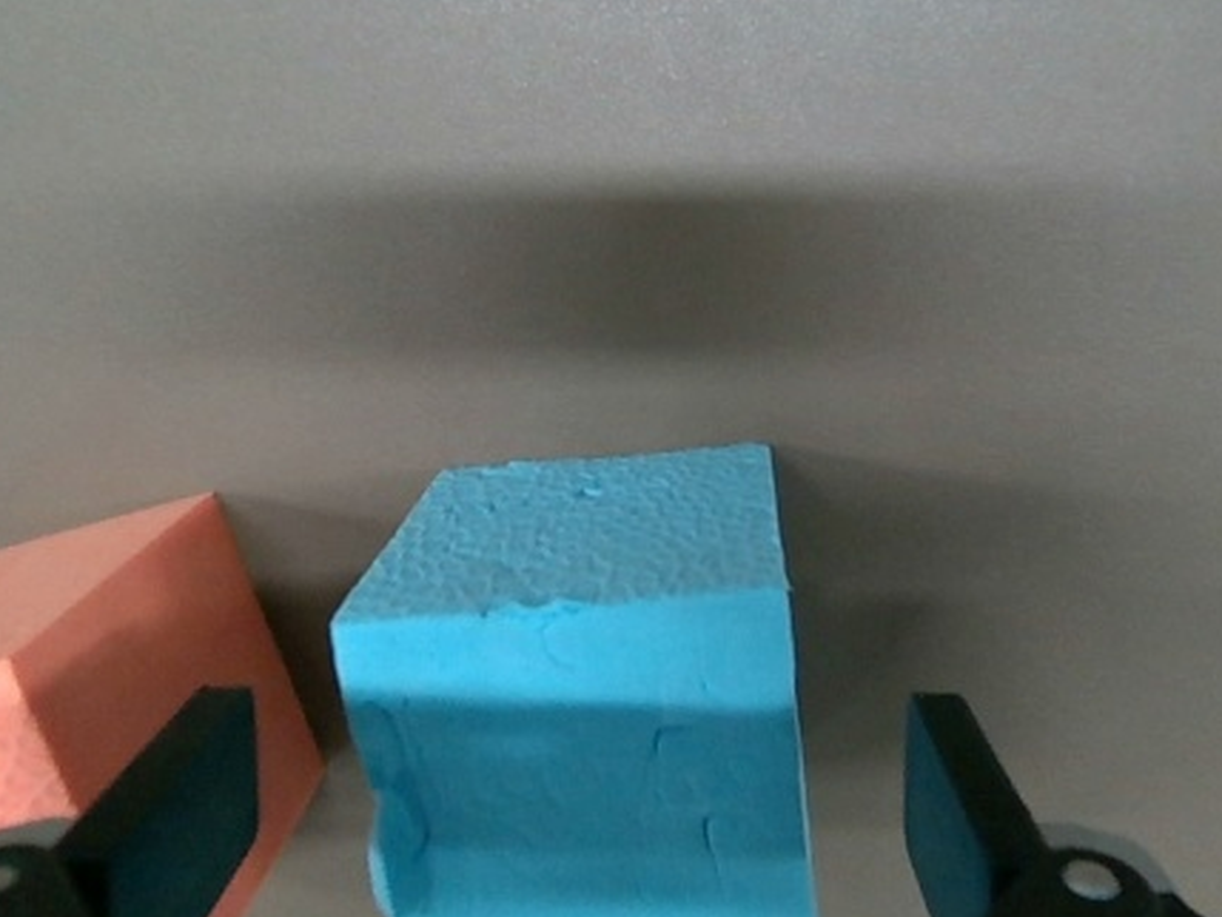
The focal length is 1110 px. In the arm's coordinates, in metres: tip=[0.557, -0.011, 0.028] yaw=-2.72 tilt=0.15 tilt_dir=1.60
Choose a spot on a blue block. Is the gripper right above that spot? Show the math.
Blue block: at (568, 636)
Spot straight below the gripper: (586, 717)
Gap right in the picture ≈ 0.001 m
Gap up in the picture ≈ 0.026 m
Picture right, in the arm's axes = (cos(yaw), sin(yaw)) = (cos(-2.72), sin(-2.72)) = (-0.912, -0.409)
Picture up, in the arm's axes = (-sin(yaw), cos(yaw)) = (0.409, -0.912)
Move = gap right × picture right + gap up × picture up = 0.001 × (-0.912, -0.409) + 0.026 × (0.409, -0.912) = (0.010, -0.024) m
Goal = tip + move = (0.557, -0.011) + (0.010, -0.024) = (0.567, -0.035) m
Distance to move = √(0.010² + (-0.024)²) = 0.026 m
Lined up (within 0.02 m)? 0.026 ≥ 0.02, so no
